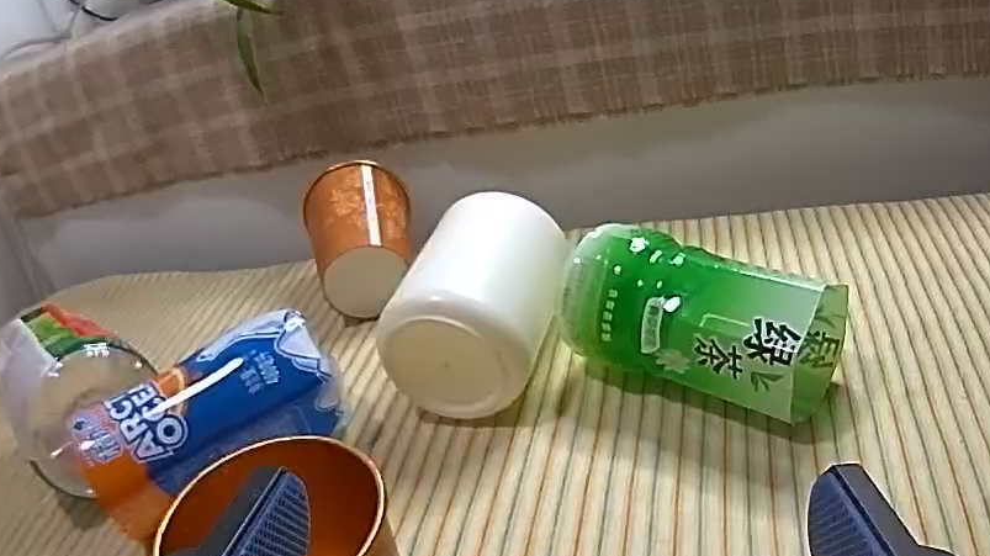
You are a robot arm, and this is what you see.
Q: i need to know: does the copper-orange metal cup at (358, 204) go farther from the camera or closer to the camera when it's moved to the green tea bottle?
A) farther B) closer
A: B) closer
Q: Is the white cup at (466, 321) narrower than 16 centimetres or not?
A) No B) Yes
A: B) Yes
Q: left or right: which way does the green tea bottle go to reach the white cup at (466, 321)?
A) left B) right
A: A) left
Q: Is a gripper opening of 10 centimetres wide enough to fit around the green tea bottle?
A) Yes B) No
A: A) Yes
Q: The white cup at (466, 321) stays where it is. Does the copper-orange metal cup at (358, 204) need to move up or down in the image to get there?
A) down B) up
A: A) down
